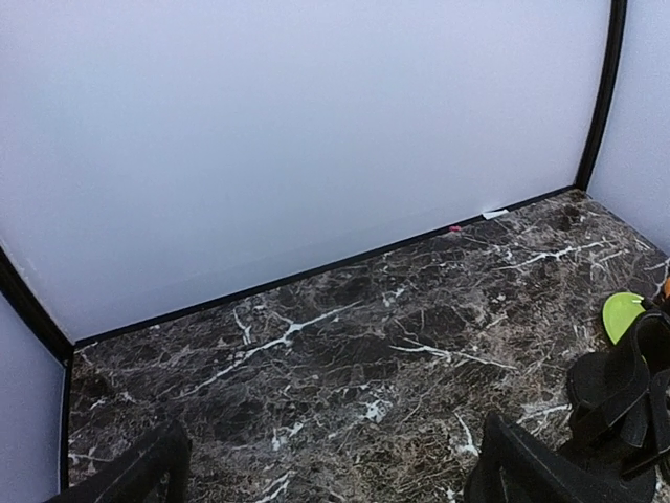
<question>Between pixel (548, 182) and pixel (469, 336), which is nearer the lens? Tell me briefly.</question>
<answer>Comparing how far pixel (469, 336) and pixel (548, 182) are from the camera, the nearer is pixel (469, 336).</answer>
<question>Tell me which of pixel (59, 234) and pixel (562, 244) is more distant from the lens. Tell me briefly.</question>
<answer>Depth comparison of pixel (59, 234) and pixel (562, 244): the farther is pixel (562, 244).</answer>
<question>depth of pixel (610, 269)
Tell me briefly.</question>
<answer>Measured from the camera, pixel (610, 269) is 51.1 cm away.</answer>
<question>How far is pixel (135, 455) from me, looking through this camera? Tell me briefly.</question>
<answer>Looking through the camera, pixel (135, 455) is about 6.9 cm away.</answer>
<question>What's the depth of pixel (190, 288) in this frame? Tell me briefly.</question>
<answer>The distance between the lens and pixel (190, 288) is 52.7 cm.</answer>
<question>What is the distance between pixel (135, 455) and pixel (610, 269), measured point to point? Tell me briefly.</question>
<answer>In the real scene, pixel (135, 455) and pixel (610, 269) are separated by 71.6 cm, point to point.</answer>
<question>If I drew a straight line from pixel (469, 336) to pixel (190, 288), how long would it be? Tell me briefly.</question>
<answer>The estimated distance from pixel (190, 288) to pixel (469, 336) is 41.4 cm.</answer>
